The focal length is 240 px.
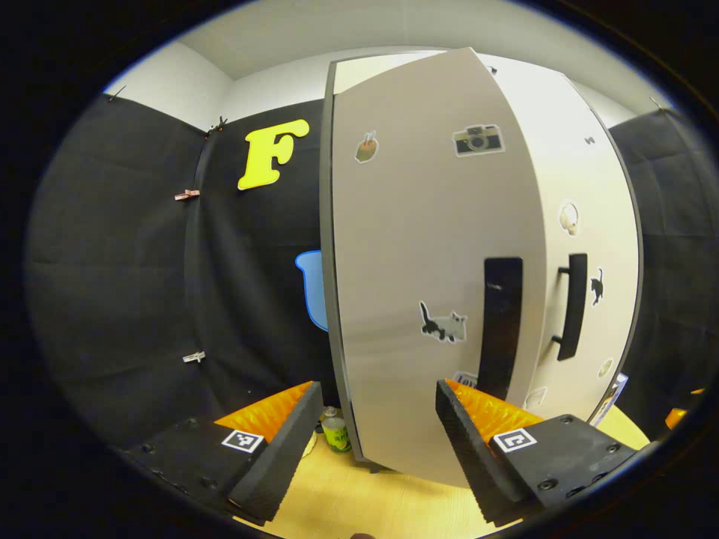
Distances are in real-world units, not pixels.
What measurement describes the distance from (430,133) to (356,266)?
204 millimetres

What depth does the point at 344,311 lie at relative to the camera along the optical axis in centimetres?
30.0

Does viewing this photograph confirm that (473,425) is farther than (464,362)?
No

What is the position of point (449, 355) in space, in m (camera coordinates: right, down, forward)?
(0.098, 0.108, 0.237)

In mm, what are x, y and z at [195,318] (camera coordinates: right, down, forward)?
(-664, 215, 778)

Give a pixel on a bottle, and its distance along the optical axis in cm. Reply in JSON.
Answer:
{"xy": [335, 433], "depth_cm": 46.7}

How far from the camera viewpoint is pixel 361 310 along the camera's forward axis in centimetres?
28.9

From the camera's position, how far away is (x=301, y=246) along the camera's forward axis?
0.75 m

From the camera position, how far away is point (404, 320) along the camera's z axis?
0.858 feet

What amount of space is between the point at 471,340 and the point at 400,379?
10.9 cm

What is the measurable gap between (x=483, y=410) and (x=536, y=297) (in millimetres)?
154

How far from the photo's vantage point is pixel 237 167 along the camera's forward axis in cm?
79.4

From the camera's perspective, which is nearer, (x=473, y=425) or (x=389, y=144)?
(x=473, y=425)

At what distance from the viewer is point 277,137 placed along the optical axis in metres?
0.77

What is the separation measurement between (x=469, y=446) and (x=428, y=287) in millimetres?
195

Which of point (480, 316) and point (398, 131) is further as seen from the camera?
point (398, 131)

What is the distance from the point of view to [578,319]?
166 millimetres

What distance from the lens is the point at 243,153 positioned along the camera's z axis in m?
0.79
